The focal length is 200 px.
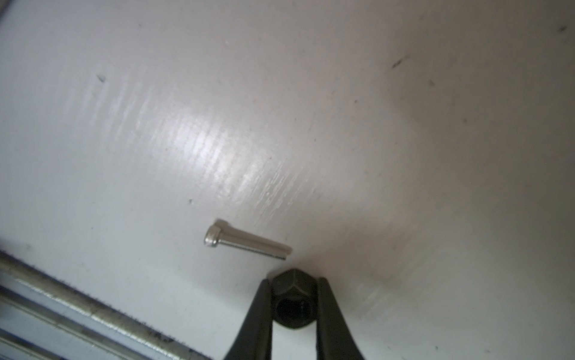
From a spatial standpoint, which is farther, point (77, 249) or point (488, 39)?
point (77, 249)

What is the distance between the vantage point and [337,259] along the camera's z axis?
3.64 inches

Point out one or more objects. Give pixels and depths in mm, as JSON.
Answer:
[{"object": "black hex nut", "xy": [293, 292], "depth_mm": 86}]

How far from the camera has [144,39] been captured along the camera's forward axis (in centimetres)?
7.1

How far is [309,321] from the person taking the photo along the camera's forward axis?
90mm

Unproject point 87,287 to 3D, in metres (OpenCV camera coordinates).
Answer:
(-0.105, 0.054, 0.102)

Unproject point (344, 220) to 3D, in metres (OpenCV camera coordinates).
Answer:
(0.022, 0.019, 0.087)

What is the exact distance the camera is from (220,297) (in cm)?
10.1

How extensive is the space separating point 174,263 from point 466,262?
0.135 metres

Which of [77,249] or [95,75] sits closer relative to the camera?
[95,75]

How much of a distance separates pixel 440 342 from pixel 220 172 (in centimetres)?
13.5

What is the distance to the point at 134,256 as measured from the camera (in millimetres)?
96

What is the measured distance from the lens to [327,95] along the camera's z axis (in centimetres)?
7.4

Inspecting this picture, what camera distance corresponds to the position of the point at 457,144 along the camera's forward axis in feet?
0.253

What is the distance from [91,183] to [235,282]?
0.246ft

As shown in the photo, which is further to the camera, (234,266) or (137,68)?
(234,266)

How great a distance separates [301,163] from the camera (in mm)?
81
